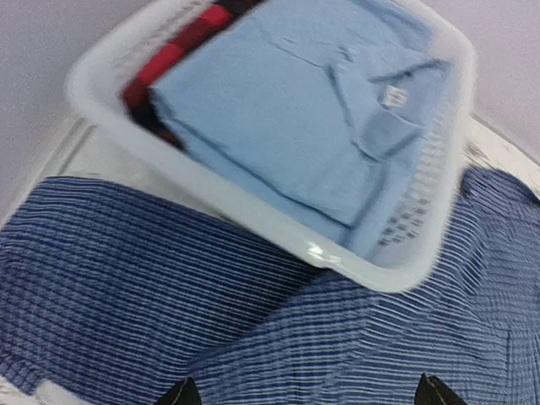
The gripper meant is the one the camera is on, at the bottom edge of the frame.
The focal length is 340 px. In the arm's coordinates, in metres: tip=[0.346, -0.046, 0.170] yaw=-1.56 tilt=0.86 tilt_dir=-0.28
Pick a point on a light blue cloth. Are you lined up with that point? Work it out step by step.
Light blue cloth: pixel (282, 105)
Spot straight below the gripper: (245, 373)
Offset right in the image ≈ 0.017 m
Offset up in the image ≈ 0.211 m
Image right, in the arm's axes = (cos(yaw), sin(yaw)) = (cos(-1.56), sin(-1.56)) = (0.011, -1.000)
Image up, in the arm's axes = (-sin(yaw), cos(yaw)) = (1.000, 0.011)
Move = offset right * image right + offset up * image up = 0.017 * (0.011, -1.000) + 0.211 * (1.000, 0.011) = (0.211, -0.015) m
New position = tip + move = (0.346, -0.046) + (0.211, -0.015) = (0.557, -0.061) m
Distance to move = sqrt(0.211^2 + (-0.015)^2) = 0.212 m
Lined up (within 0.02 m)? 0.212 >= 0.02, so no
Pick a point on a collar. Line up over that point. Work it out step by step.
Collar: pixel (492, 190)
Spot straight below the gripper: (245, 373)
Offset right in the image ≈ 0.299 m
Offset up in the image ≈ 0.194 m
Image right, in the arm's axes = (cos(yaw), sin(yaw)) = (cos(-1.56), sin(-1.56)) = (0.011, -1.000)
Image up, in the arm's axes = (-sin(yaw), cos(yaw)) = (1.000, 0.011)
Move = offset right * image right + offset up * image up = 0.299 * (0.011, -1.000) + 0.194 * (1.000, 0.011) = (0.197, -0.297) m
New position = tip + move = (0.346, -0.046) + (0.197, -0.297) = (0.543, -0.343) m
Distance to move = sqrt(0.197^2 + (-0.297)^2) = 0.356 m
Lined up before moving (within 0.02 m)? 0.356 >= 0.02, so no
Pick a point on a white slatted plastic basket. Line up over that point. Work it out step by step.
White slatted plastic basket: pixel (404, 255)
Spot straight below the gripper: (245, 373)
Offset right in the image ≈ 0.087 m
Offset up in the image ≈ 0.071 m
Image right, in the arm's axes = (cos(yaw), sin(yaw)) = (cos(-1.56), sin(-1.56)) = (0.011, -1.000)
Image up, in the arm's axes = (-sin(yaw), cos(yaw)) = (1.000, 0.011)
Move = offset right * image right + offset up * image up = 0.087 * (0.011, -1.000) + 0.071 * (1.000, 0.011) = (0.072, -0.086) m
New position = tip + move = (0.346, -0.046) + (0.072, -0.086) = (0.418, -0.132) m
Distance to move = sqrt(0.072^2 + (-0.086)^2) = 0.112 m
Lined up before moving (within 0.02 m)? 0.112 >= 0.02, so no
